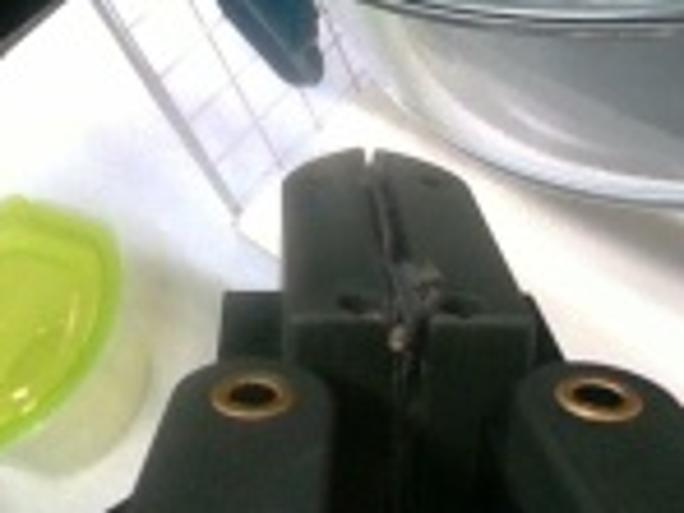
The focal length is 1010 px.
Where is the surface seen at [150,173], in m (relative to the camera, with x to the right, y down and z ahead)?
(-0.093, -0.040, 0.476)

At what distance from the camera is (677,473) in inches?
2.60

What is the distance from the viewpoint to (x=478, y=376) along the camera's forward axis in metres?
0.081

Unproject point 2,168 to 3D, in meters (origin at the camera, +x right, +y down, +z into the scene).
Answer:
(-0.177, -0.046, 0.508)

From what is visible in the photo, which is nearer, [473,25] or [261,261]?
[473,25]

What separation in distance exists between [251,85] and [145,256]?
103 mm

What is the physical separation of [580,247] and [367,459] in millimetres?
301

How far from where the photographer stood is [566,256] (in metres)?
0.370

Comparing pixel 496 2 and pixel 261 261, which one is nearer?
pixel 496 2

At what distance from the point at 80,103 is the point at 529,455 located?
482mm

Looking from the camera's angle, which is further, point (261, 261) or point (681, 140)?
point (261, 261)

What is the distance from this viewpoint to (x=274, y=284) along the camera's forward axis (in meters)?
0.418

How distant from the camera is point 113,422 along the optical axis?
1.273 ft

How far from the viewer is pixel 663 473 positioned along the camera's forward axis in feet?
0.216

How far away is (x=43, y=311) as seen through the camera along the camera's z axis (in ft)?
1.214

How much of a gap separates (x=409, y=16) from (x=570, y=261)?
26.9 cm

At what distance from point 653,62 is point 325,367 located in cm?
5.5

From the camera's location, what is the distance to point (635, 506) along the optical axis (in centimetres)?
6.3

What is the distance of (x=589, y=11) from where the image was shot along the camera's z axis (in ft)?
0.342

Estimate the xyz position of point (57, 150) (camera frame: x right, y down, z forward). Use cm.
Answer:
(-14.7, -5.5, 50.6)
